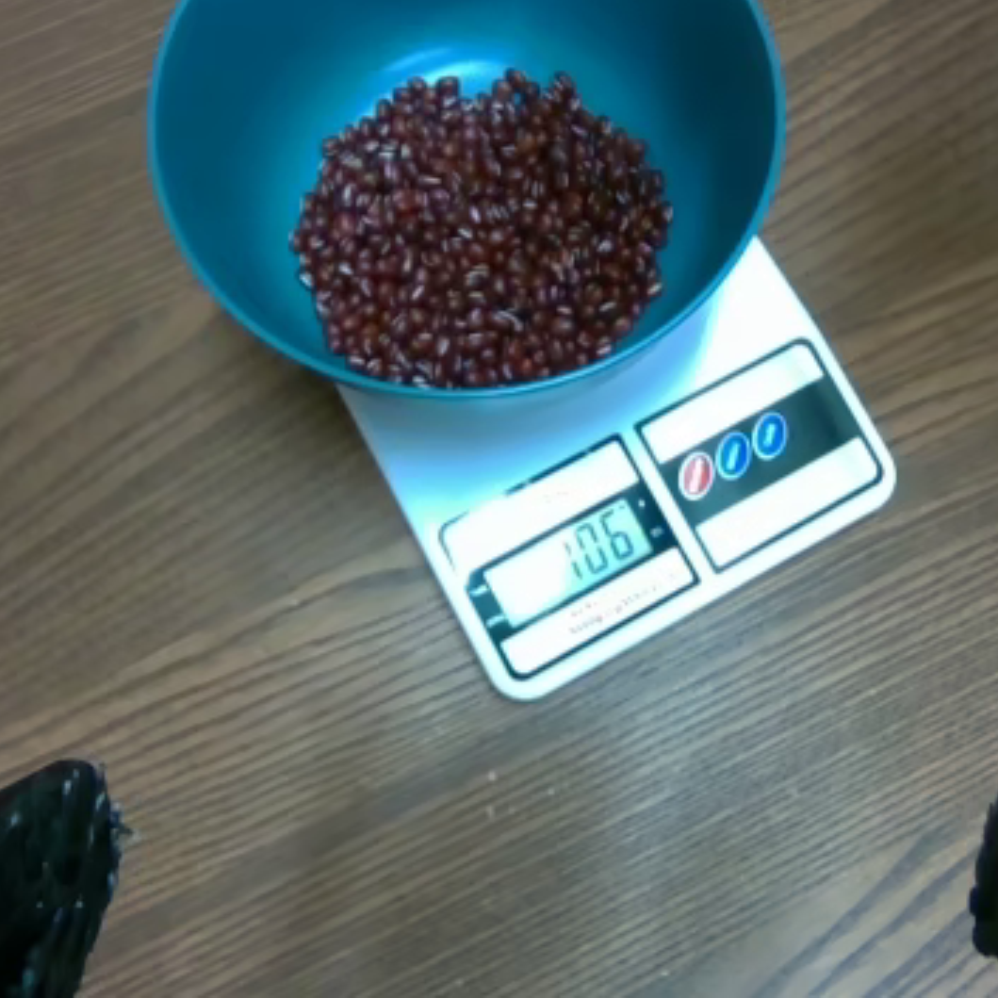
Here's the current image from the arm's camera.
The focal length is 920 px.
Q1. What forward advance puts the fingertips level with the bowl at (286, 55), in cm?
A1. approximately 24.1 centimetres

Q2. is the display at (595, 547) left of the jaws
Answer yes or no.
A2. no

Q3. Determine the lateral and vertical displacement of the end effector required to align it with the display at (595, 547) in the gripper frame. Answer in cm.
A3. 1.1 centimetres right and 7.6 centimetres down

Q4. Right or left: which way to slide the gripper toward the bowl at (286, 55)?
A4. left

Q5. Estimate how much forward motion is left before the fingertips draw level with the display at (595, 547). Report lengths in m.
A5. approximately 0.190 metres

